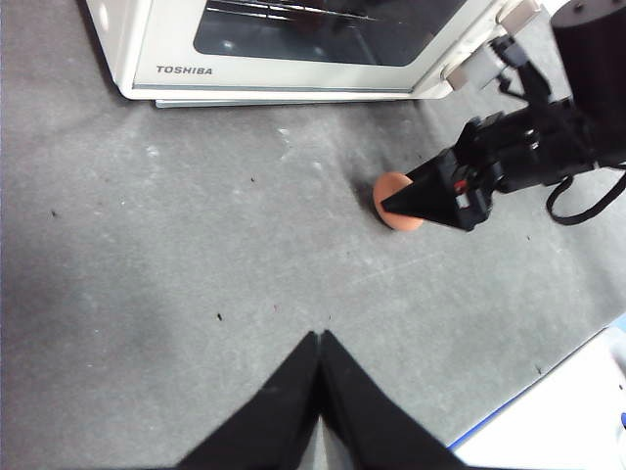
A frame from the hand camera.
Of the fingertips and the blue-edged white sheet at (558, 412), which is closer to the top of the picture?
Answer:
the fingertips
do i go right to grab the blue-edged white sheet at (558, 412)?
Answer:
yes
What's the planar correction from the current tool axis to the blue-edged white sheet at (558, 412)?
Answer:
right by 22.3 centimetres, down by 23.3 centimetres
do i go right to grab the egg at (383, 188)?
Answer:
yes
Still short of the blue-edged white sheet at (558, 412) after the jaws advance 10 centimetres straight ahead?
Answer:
yes
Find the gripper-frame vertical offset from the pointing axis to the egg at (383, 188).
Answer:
down by 3.2 centimetres
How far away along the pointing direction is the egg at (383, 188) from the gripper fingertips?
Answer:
approximately 29.7 centimetres
